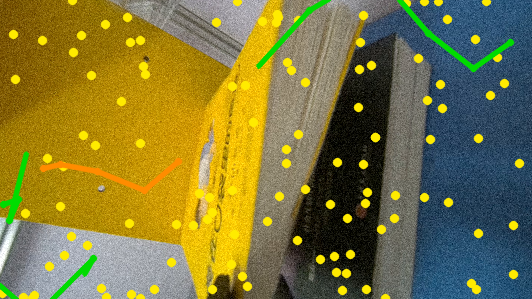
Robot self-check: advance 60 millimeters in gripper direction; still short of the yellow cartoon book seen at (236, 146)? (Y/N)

N

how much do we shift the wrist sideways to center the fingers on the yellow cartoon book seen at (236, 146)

left 4 millimeters

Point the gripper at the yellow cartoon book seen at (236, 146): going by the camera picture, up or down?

up

